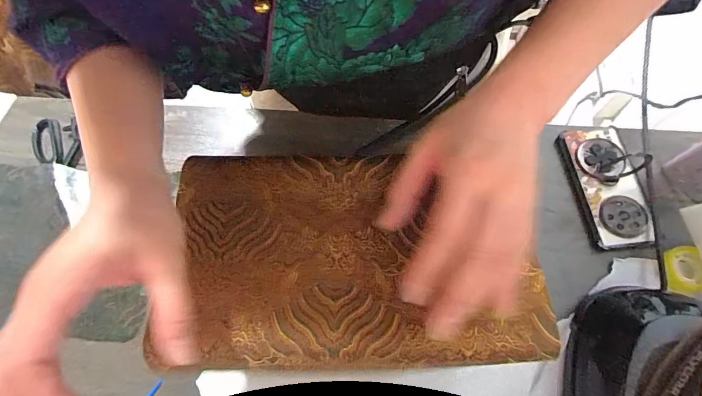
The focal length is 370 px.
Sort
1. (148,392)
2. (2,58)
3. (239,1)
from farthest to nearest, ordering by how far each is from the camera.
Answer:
(2,58) → (148,392) → (239,1)

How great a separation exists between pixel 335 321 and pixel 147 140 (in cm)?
18.6

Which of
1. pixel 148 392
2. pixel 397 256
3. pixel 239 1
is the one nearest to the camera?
pixel 239 1

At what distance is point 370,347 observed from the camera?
0.26 m

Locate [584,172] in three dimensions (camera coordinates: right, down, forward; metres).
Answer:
(0.301, -0.032, 0.473)

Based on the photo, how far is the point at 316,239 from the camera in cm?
29.2

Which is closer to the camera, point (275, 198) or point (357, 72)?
point (357, 72)

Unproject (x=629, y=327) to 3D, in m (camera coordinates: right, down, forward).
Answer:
(0.267, 0.124, 0.353)

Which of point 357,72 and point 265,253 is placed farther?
point 265,253

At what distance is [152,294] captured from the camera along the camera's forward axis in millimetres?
220

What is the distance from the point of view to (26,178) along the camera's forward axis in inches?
21.67

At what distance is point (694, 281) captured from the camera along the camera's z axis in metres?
0.42

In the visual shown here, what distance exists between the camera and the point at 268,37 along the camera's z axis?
0.21 meters

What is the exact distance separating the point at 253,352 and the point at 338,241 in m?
0.10

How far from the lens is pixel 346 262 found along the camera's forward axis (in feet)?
0.93

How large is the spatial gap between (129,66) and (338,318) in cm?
23.4

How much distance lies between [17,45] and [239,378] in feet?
3.34

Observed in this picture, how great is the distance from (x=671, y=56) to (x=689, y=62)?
1.85 inches

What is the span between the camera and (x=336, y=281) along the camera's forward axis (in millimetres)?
279

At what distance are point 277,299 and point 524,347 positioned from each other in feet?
0.58

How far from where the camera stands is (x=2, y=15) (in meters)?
0.85

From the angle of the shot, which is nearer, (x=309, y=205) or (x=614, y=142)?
(x=309, y=205)

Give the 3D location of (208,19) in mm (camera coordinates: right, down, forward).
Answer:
(-86, -108, 222)
